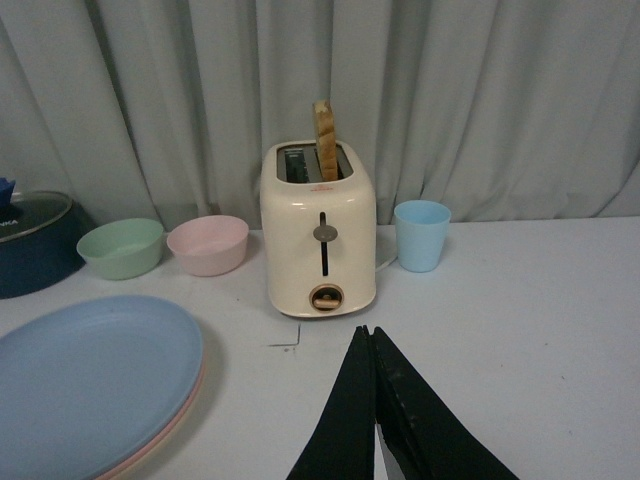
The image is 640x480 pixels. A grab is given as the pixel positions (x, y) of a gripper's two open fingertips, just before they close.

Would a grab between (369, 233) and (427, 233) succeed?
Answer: No

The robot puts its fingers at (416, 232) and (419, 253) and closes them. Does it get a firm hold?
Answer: Yes

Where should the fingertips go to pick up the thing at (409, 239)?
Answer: [[390, 237], [451, 242]]

